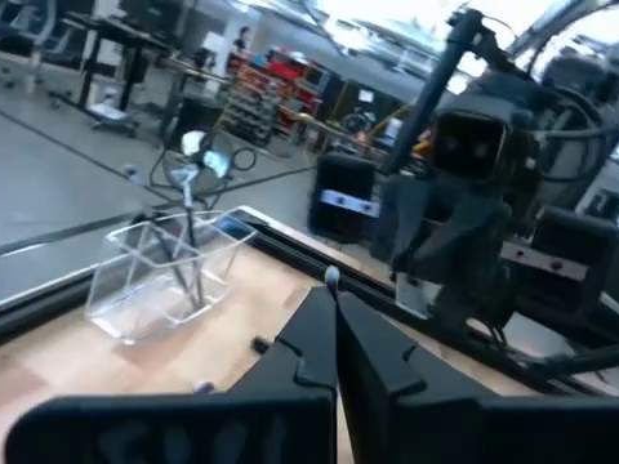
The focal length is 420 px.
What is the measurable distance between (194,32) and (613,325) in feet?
15.546

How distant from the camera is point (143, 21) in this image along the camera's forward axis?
3638 mm

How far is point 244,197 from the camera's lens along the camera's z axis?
11.941 feet

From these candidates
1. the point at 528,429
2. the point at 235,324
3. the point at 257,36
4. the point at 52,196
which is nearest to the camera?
the point at 528,429

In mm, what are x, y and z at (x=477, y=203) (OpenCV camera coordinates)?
(100, -17, 250)

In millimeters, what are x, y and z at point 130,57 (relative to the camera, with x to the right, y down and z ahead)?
(-1625, -1588, 3749)

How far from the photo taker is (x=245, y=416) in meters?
0.035

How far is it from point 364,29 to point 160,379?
16.503 ft

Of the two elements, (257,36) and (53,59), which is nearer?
(53,59)

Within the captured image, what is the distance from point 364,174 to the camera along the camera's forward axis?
0.292 metres

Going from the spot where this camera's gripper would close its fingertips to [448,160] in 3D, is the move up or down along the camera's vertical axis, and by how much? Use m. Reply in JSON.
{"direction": "up", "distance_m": 0.067}

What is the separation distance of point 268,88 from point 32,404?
493.2 centimetres

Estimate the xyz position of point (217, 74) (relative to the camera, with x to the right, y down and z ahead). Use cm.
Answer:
(-103.2, -176.2, 464.1)

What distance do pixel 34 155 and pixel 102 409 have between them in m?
3.303

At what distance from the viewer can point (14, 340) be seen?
297 millimetres

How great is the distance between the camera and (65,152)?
118.90 inches

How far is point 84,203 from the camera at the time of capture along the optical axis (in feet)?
8.000

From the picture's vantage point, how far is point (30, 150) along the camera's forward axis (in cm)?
280.2

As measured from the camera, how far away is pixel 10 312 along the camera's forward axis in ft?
0.984

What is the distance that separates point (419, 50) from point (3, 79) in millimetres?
4212

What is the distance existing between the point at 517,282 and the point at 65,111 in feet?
14.808

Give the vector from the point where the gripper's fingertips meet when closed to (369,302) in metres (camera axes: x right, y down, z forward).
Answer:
(0.081, 0.084, 0.511)

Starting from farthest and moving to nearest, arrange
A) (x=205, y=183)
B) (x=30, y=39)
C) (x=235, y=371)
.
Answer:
(x=30, y=39) → (x=205, y=183) → (x=235, y=371)

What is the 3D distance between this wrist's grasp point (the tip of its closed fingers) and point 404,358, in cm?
4.1

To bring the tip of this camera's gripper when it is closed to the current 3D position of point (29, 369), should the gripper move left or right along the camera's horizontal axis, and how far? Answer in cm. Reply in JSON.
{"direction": "left", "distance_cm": 20.2}

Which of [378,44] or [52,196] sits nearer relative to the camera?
[52,196]

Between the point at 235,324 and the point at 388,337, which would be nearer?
the point at 388,337
